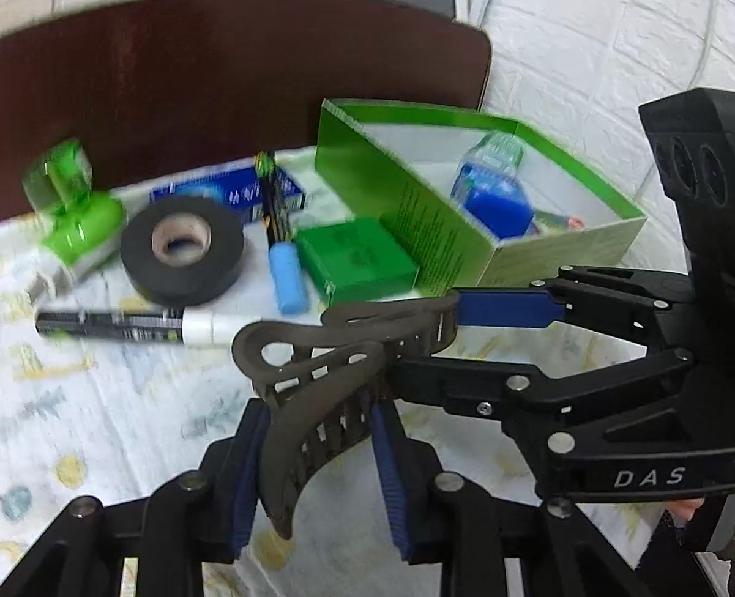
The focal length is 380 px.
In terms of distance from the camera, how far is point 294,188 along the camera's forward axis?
271mm

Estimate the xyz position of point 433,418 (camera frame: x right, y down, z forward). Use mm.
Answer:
(34, 59, 178)

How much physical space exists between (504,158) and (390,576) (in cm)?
32.7

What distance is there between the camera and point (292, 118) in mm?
291

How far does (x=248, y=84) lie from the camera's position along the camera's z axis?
0.24 meters

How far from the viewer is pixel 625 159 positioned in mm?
337

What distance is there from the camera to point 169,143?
235 millimetres

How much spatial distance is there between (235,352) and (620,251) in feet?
1.23

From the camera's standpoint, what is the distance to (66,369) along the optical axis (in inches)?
5.80

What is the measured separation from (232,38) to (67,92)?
0.401 feet

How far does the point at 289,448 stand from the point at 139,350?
0.412 feet

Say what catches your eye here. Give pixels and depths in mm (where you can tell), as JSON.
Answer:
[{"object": "green open box", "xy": [539, 233]}, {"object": "blue-capped marker", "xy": [285, 258], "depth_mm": 212}, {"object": "dark headboard", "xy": [141, 87], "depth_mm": 193}, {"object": "black tape roll", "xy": [184, 252], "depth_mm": 208}, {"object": "small green box", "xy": [355, 264], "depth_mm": 220}, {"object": "black-and-white marker", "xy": [135, 322], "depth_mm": 164}]

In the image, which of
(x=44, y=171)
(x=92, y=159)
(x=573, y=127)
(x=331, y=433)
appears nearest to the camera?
(x=331, y=433)

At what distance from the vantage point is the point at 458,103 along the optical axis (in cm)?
40.5

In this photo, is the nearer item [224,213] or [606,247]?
[224,213]

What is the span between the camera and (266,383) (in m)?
0.12

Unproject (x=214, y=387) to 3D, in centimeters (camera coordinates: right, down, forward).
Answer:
(-7.3, 4.2, 16.5)

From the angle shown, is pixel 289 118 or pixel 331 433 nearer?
pixel 331 433
